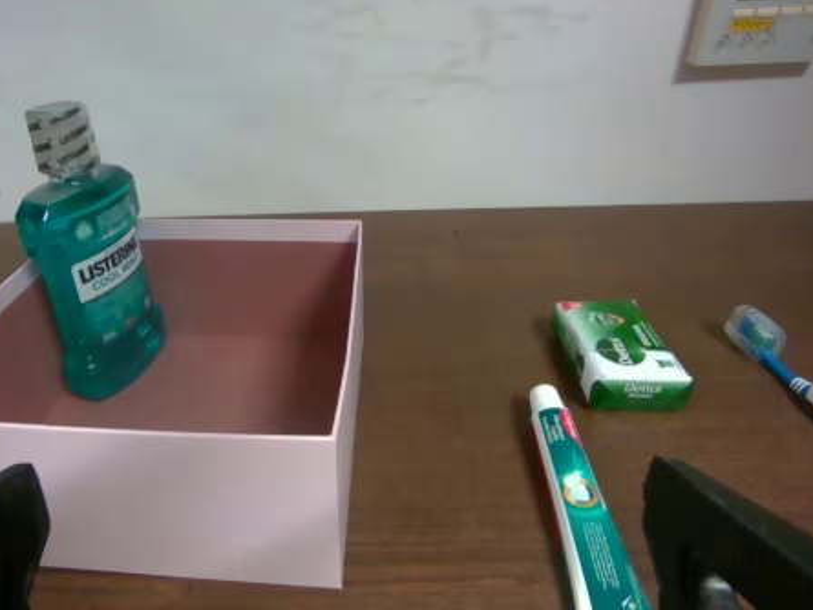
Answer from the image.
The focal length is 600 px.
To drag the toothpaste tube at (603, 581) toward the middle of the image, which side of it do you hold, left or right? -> left
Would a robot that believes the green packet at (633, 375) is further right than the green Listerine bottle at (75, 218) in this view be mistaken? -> no
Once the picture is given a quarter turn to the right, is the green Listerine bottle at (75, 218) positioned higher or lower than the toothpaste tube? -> higher
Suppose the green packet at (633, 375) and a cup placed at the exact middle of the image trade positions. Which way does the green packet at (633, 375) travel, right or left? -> left
